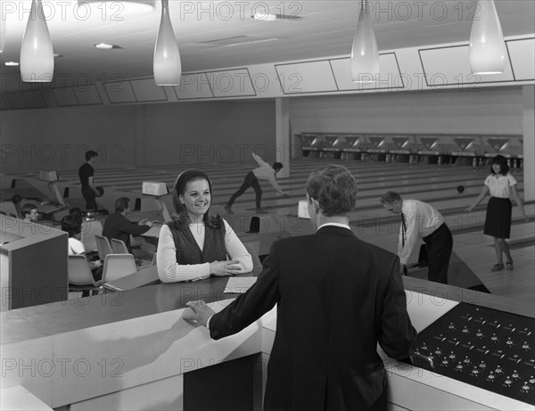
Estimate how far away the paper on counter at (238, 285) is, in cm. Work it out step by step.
Edges: (224, 292), (256, 277)
Actual size ≈ 14.9 cm
Size in pixels = √((256 - 224)² + (292 - 277)²) = 35 px
Focal length ≈ 670 px
Distance = focal length · actual size / size in pixels = 670 · 14.9 / 35 = 285.2 cm
